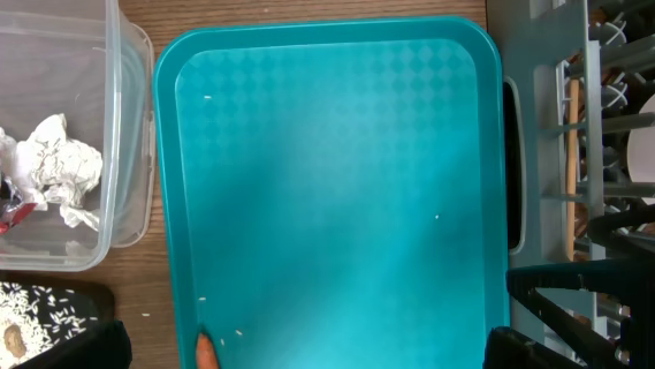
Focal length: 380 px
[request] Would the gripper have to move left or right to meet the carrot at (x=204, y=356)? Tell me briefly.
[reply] The carrot at (x=204, y=356)? left.
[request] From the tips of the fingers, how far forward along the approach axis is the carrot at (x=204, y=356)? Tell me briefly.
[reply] Around 168 millimeters forward.
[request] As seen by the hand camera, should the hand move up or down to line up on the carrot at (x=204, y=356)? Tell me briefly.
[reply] Shift down, then it points at the carrot at (x=204, y=356).
